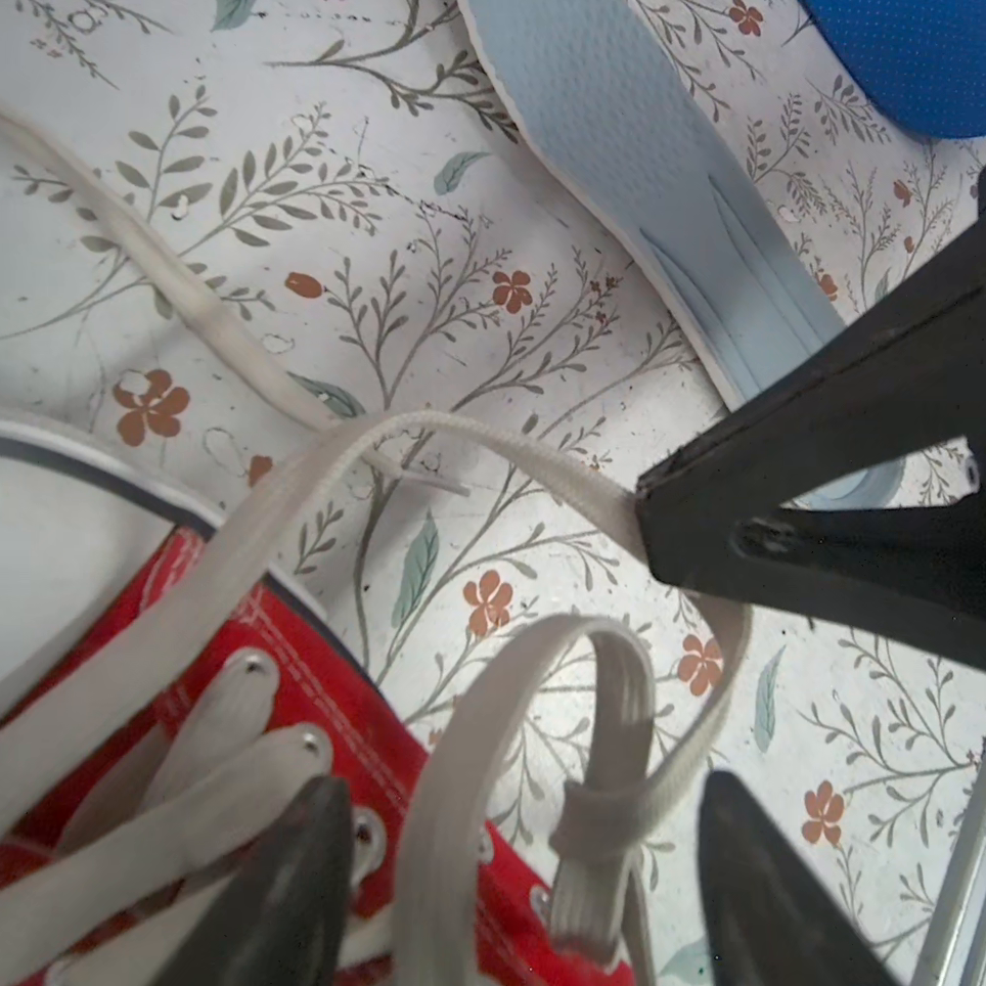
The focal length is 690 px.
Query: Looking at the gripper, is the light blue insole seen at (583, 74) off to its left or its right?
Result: Right.
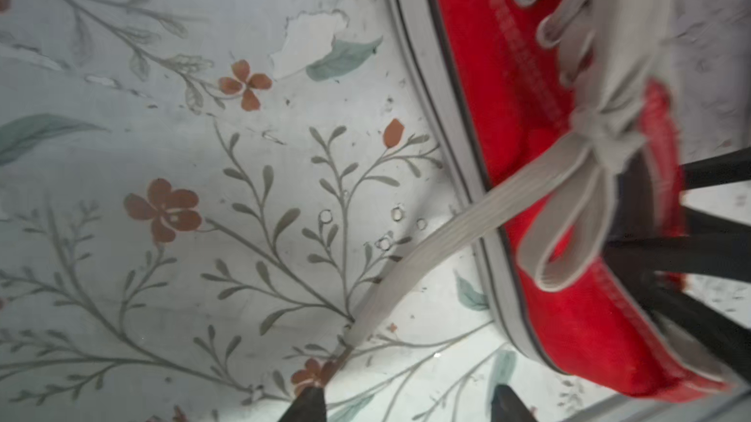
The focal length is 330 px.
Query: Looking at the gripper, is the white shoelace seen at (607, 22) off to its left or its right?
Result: Right.
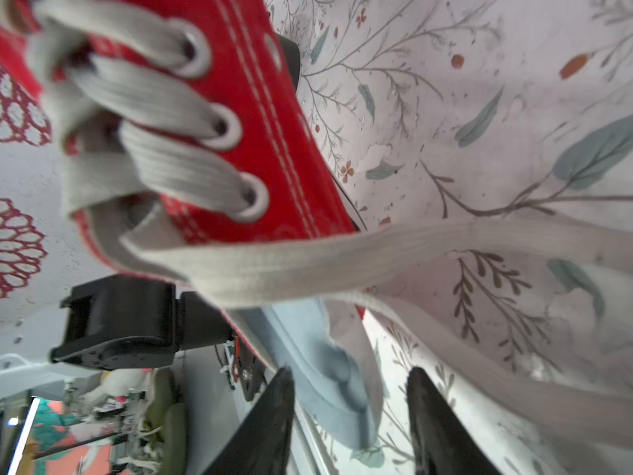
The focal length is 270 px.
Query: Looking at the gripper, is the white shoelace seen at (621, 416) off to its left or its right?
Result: Right.
